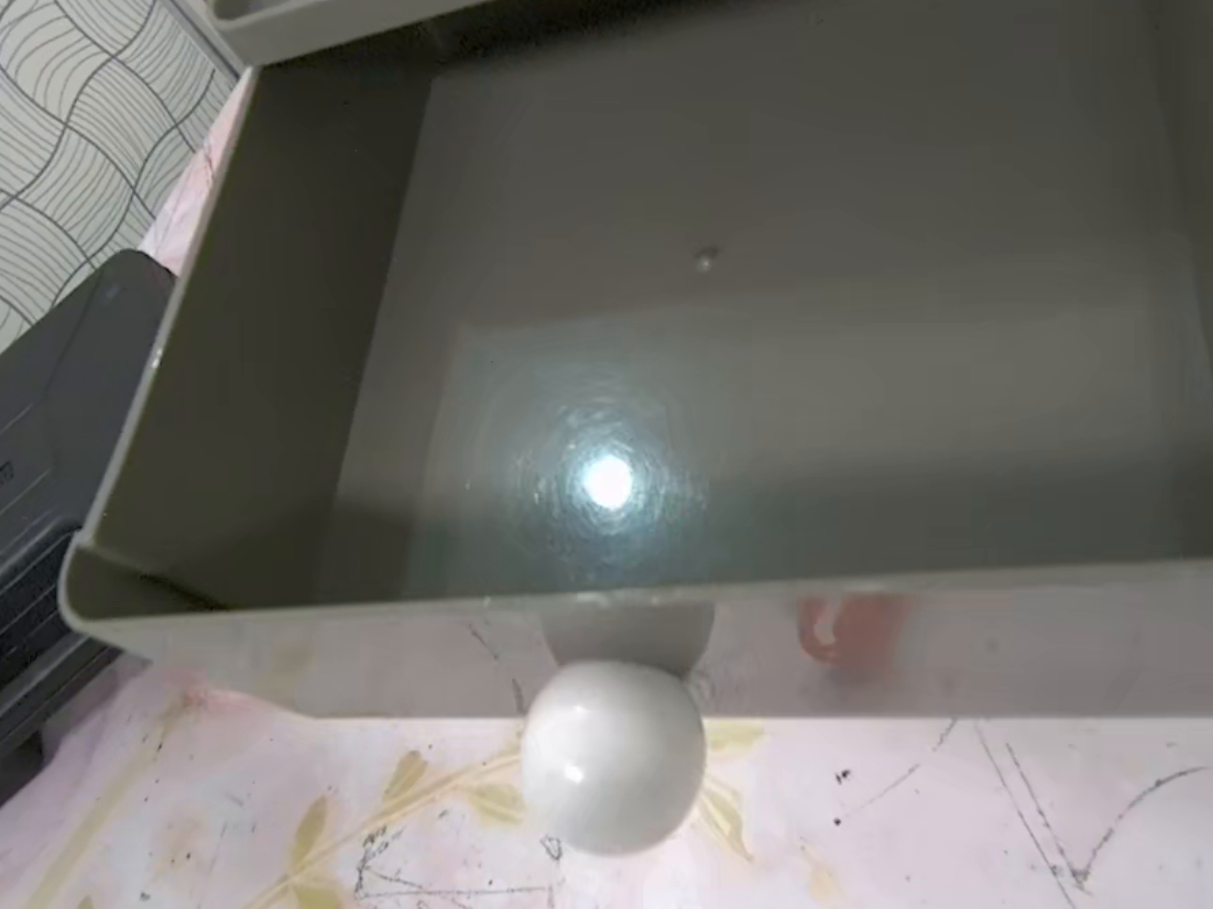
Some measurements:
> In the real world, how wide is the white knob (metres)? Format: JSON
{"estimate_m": 0.028}
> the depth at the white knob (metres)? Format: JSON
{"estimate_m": 0.133}
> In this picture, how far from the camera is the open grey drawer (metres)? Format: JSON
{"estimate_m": 0.115}
